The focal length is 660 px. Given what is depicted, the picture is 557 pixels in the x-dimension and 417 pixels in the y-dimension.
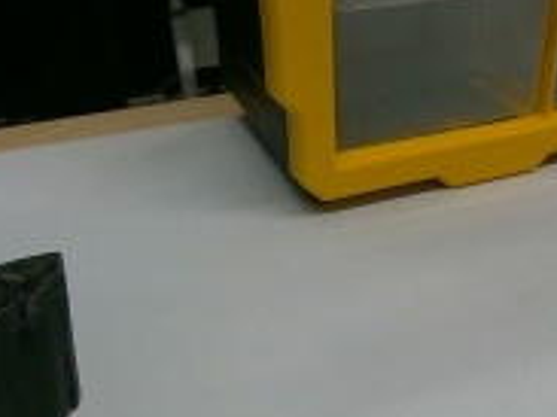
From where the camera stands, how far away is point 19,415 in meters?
0.078

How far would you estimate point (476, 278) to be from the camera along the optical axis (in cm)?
25.9

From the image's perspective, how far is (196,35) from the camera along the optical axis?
1.631m

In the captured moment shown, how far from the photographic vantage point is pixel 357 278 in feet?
0.870

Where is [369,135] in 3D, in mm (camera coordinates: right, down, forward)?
(43, -33, 306)

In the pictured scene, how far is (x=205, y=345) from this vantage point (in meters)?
0.237

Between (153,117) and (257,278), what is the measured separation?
0.744 ft

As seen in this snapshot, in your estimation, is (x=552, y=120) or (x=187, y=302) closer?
(x=187, y=302)

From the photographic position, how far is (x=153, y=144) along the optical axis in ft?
1.293

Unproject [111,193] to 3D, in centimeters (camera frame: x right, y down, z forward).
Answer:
(-8.4, -0.7, 34.5)

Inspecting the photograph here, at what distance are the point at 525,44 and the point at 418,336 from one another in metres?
0.163

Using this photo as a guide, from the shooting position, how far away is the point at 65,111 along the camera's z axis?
1678 millimetres

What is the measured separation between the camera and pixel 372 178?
306mm

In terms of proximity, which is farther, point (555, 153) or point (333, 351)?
point (555, 153)

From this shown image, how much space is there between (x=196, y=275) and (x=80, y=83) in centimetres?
148.5

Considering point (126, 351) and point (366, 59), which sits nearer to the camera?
point (126, 351)

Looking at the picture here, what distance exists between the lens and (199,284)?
0.889 feet

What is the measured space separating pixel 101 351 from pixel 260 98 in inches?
6.05

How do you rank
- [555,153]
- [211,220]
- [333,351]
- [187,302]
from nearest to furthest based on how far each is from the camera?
1. [333,351]
2. [187,302]
3. [211,220]
4. [555,153]

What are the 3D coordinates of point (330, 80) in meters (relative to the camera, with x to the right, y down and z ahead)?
(0.022, -0.053, 0.278)

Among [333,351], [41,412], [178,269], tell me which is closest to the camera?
[41,412]

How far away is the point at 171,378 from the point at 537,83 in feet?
0.749

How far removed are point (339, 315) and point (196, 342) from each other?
2.11 inches
